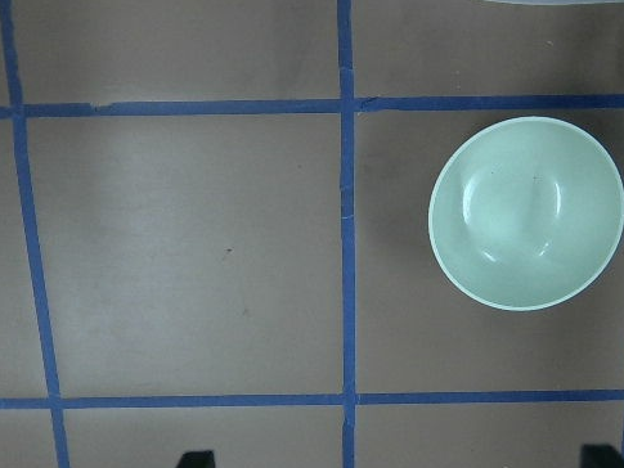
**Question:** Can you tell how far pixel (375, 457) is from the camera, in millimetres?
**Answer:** 507 millimetres

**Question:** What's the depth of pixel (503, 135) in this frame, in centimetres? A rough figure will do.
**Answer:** 42 centimetres

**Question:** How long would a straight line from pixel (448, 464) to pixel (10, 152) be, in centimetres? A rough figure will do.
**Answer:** 43 centimetres

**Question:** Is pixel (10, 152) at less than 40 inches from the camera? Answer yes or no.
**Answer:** yes

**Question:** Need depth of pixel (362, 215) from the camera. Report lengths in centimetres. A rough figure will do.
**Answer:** 46 centimetres

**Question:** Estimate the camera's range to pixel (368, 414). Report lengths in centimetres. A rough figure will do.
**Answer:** 50 centimetres

